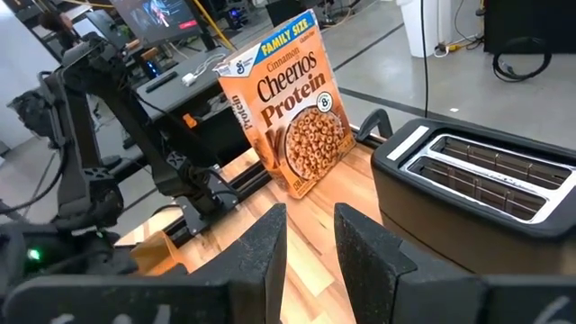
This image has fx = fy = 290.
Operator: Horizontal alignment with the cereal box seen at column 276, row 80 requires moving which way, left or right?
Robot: Left
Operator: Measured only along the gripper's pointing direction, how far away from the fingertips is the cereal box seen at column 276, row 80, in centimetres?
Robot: About 43.7 cm
